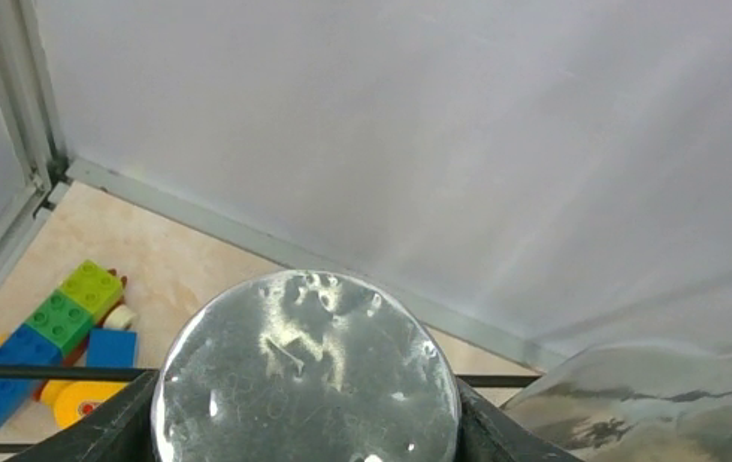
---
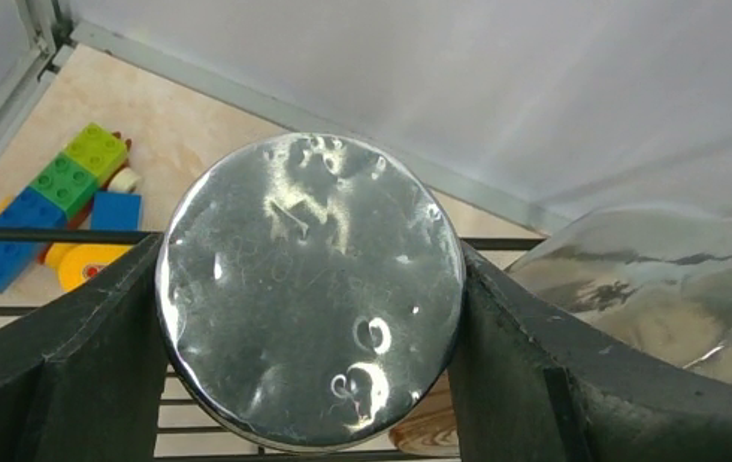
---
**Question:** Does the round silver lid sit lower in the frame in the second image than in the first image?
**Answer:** no

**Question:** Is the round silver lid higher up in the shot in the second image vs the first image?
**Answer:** yes

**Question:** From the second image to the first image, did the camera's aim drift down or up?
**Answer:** up

